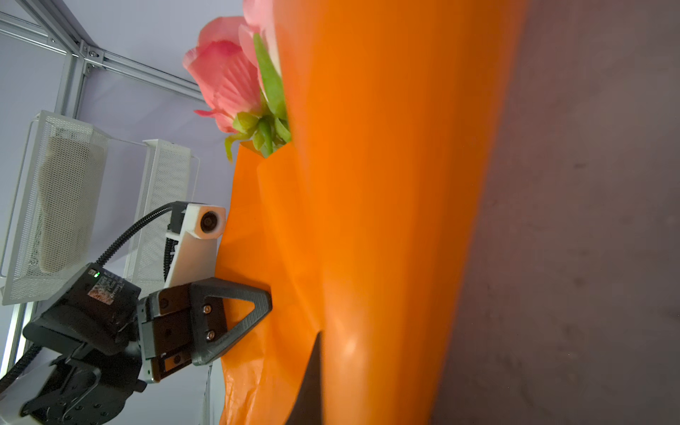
Which is more close to camera, the surface at (544, 330) or the surface at (152, 81)? The closer one is the surface at (544, 330).
In this picture, how far from the camera is the surface at (59, 310)? Roughly 0.203 m.
Is the surface at (572, 130) at a shallower depth than the surface at (188, 287)? Yes or no? yes
